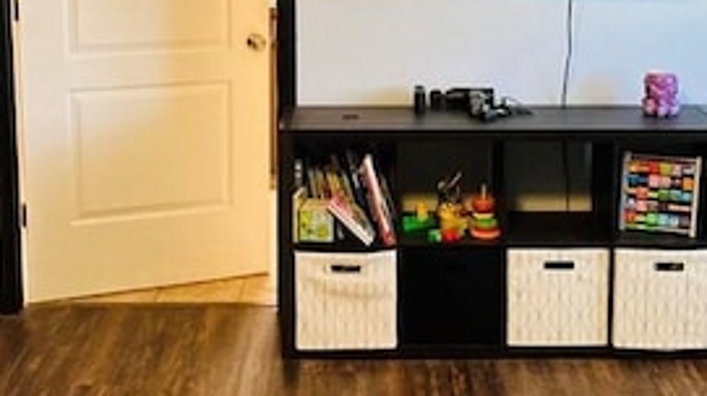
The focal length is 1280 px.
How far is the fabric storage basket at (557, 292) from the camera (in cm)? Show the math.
Edges: (506, 298), (609, 298)
Physical size ≈ 32.1 cm
Size in pixels = 609 − 506 = 103 px
Depth = focal length × physical size ÷ size in pixels = 1280 × 32.1 ÷ 103 = 398.9 cm
